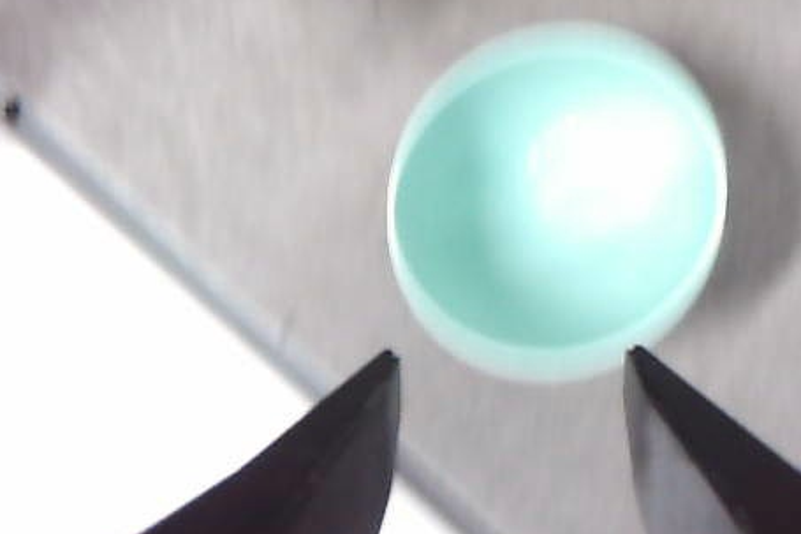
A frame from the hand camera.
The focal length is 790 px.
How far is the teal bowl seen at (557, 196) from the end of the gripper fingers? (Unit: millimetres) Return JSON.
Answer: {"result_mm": 208}
